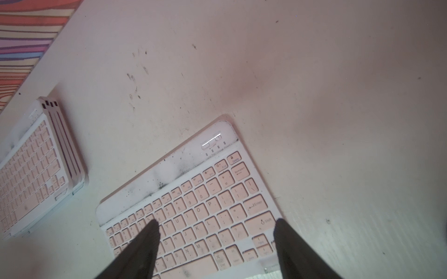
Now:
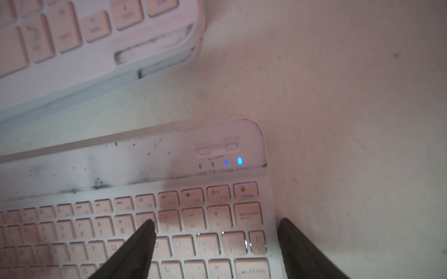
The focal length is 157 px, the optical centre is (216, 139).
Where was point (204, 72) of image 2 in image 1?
[91, 187]
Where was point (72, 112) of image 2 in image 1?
[60, 210]
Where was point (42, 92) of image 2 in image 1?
[45, 210]
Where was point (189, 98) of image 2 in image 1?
[90, 197]
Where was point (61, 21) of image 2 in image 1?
[46, 189]
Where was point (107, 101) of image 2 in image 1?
[69, 203]
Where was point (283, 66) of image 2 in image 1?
[110, 181]
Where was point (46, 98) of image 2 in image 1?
[47, 210]
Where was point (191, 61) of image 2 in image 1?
[87, 184]
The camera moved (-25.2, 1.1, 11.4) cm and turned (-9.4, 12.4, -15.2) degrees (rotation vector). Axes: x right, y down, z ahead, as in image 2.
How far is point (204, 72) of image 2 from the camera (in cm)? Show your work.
Match in image 1: (91, 187)
Lens distortion: small, but non-square pixels can throw off triangulation
Depth by eye ≈ 9.4 cm
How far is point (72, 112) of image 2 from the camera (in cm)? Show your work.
Match in image 1: (60, 210)
Lens distortion: small, but non-square pixels can throw off triangulation
Depth by eye ≈ 11.0 cm
